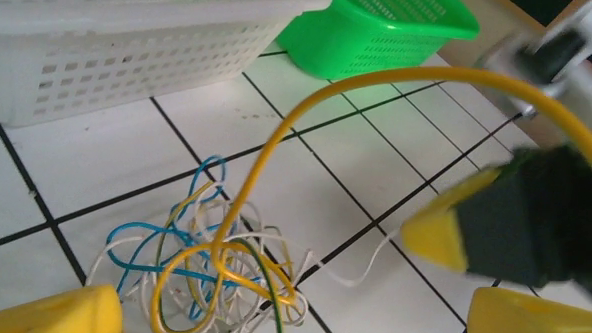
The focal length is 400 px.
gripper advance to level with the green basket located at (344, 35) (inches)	11.8
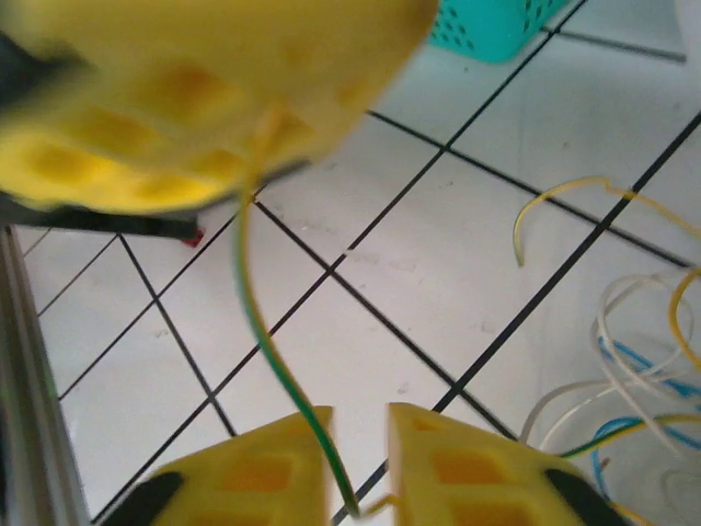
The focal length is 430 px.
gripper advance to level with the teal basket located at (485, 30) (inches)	8.1
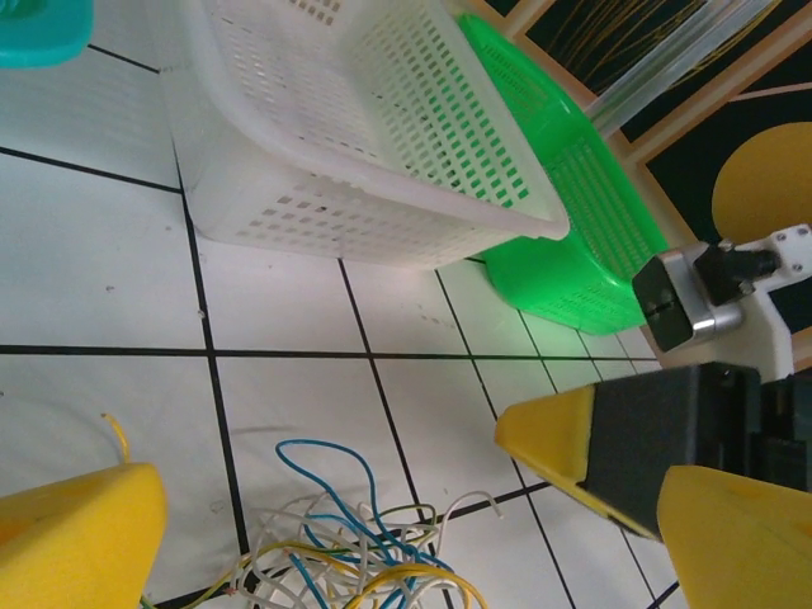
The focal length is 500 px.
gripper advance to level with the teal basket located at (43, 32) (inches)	3.3
